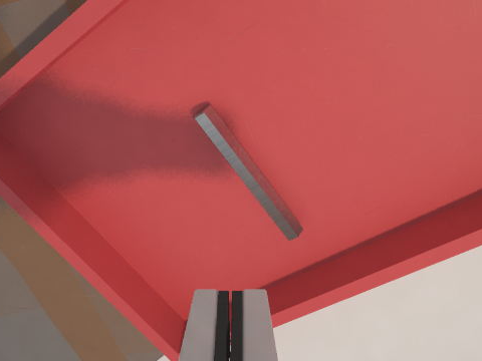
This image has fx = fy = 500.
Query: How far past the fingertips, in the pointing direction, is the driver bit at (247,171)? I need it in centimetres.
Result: 8.3 centimetres.
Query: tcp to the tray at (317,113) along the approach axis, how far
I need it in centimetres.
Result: About 8.7 centimetres, forward only.
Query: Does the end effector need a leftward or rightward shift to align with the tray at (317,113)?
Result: It's right for the tray at (317,113).
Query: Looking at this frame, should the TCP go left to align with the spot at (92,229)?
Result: yes
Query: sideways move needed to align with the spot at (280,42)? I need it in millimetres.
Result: Estimate: 15 millimetres right.
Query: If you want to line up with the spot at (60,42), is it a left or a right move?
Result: Left, no doubt.
